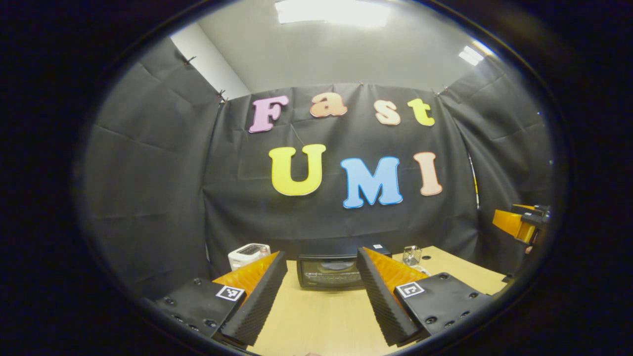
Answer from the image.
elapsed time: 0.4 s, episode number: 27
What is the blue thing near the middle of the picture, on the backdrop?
A letter M

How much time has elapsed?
0.4 s

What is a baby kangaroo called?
A joey

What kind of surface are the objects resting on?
They are resting on a light wood-coloured tabletop.

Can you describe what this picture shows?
A fisheye view past two gripper fingers shows a table with a few objects on it, in front of a black cloth backdrop with colourful letters spelling "Fast UMI".

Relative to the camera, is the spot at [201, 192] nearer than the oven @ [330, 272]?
no

